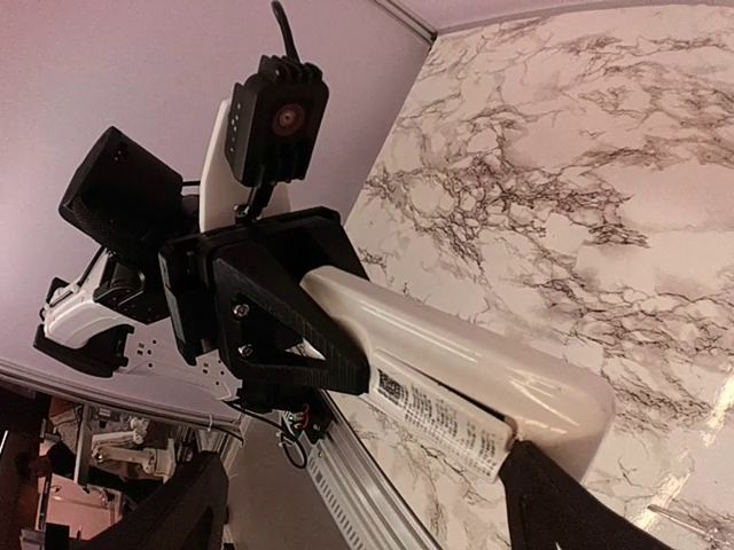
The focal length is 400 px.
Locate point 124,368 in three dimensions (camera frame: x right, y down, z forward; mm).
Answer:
(-307, 127, 448)

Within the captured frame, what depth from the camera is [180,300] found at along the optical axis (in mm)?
175

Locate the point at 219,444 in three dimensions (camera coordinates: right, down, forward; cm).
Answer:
(-37.8, 47.0, 96.9)

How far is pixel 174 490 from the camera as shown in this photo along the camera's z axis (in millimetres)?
68

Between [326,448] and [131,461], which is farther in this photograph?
[131,461]

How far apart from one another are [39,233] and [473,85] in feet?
2.667

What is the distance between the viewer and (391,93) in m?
0.800

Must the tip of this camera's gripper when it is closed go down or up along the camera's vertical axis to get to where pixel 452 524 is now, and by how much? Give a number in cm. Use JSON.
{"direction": "down", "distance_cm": 22.7}

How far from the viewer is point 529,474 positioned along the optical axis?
0.260 ft

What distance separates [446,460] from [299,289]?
13.79 inches

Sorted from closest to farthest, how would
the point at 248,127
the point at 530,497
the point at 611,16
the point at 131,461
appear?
1. the point at 530,497
2. the point at 248,127
3. the point at 611,16
4. the point at 131,461

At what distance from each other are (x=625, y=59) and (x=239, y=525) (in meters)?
1.101

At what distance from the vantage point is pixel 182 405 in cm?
80.7

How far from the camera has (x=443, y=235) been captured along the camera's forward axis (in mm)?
537

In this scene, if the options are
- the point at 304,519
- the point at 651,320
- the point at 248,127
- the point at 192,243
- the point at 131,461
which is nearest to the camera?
the point at 248,127

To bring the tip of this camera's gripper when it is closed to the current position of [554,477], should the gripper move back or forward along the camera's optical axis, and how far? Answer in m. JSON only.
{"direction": "back", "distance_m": 0.023}

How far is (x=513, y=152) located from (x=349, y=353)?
0.431 meters

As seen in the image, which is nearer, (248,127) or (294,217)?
(248,127)

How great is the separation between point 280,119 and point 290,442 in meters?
0.649

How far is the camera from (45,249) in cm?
58.0

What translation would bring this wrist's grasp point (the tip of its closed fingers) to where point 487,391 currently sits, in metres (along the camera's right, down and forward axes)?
(0.034, -0.018, 0.008)

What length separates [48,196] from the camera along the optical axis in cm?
56.0

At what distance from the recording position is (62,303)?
0.339 meters

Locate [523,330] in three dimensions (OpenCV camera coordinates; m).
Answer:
(0.174, 0.061, 0.388)

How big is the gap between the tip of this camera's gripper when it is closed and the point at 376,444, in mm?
454

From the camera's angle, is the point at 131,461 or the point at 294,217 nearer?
the point at 294,217

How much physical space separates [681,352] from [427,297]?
330 millimetres
